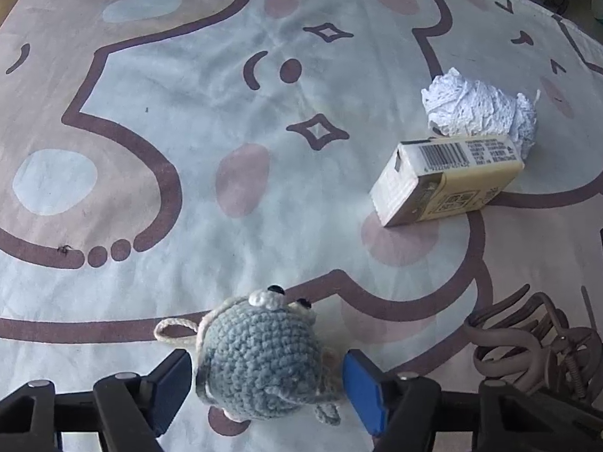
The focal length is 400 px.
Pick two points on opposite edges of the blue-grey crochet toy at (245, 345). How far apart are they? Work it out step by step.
Real size ≈ 4.8 cm
Opposite edges: (230, 298), (269, 419)
Size in pixels = √((269 − 230)² + (419 − 298)²) = 127 px
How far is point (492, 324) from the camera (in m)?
0.203
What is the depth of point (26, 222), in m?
0.211
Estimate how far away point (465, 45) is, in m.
0.275
